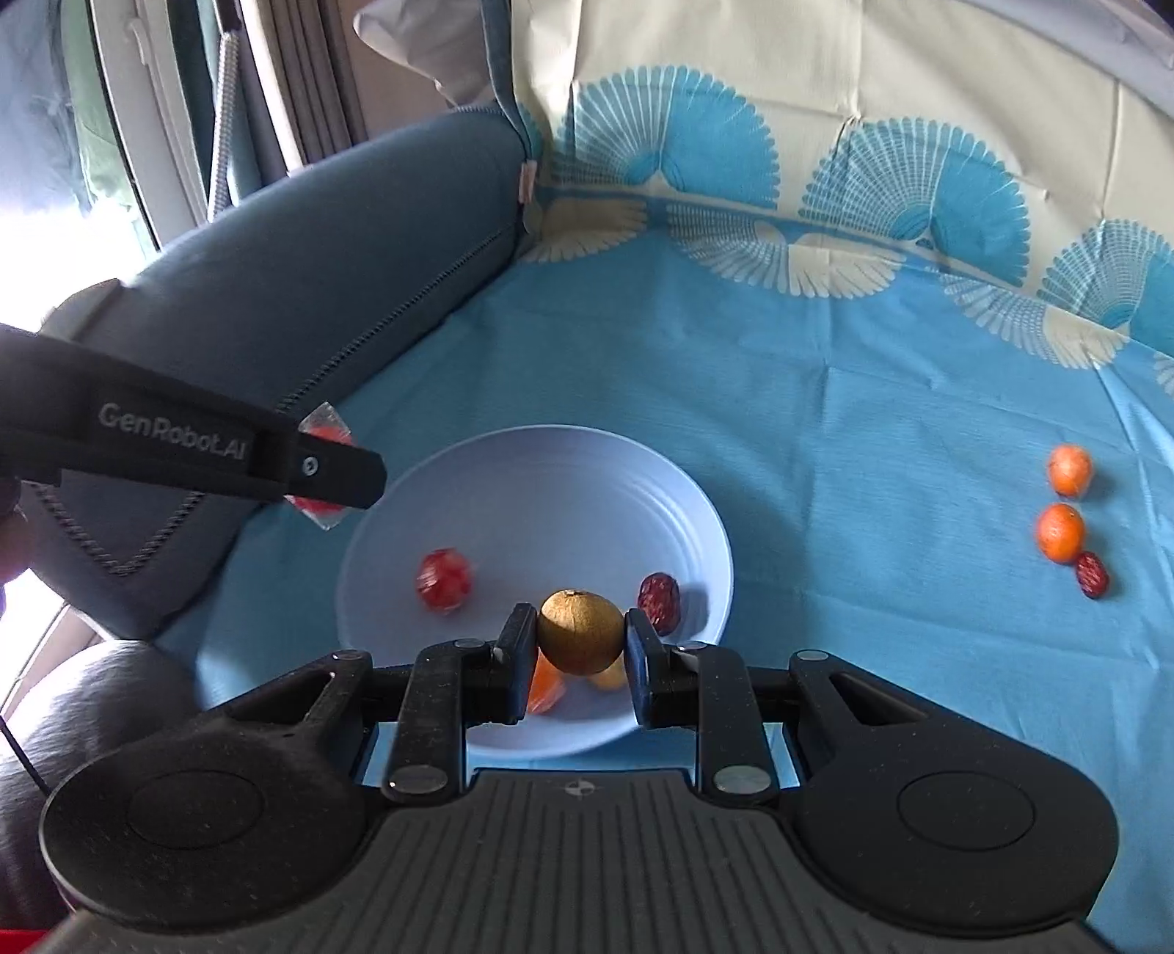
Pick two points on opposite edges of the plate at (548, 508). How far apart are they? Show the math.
Physical size ≈ 19.4 cm
Opposite edges: (346, 553), (723, 528)
Apparent size = √((723 - 346)² + (553 - 528)²) = 378 px
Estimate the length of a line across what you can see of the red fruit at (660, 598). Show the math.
Physical size ≈ 2.7 cm
Opposite edges: (645, 579), (679, 624)
Apparent size = √((679 - 645)² + (624 - 579)²) = 56 px
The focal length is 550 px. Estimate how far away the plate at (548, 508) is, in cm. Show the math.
Distance from the camera = focal length × physical size / apparent size = 550 × 19.4 / 378 = 28.2 cm
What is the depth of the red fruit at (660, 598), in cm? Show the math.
Distance from the camera = focal length × physical size / apparent size = 550 × 2.7 / 56 = 26.5 cm
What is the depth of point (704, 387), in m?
0.383
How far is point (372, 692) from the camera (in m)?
0.086
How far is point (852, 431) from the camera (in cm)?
34.4
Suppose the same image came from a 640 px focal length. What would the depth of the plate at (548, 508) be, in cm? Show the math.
Distance from the camera = focal length × physical size / apparent size = 640 × 19.4 / 378 = 32.8 cm
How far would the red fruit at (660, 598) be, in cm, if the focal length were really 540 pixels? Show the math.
Distance from the camera = focal length × physical size / apparent size = 540 × 2.7 / 56 = 26.0 cm
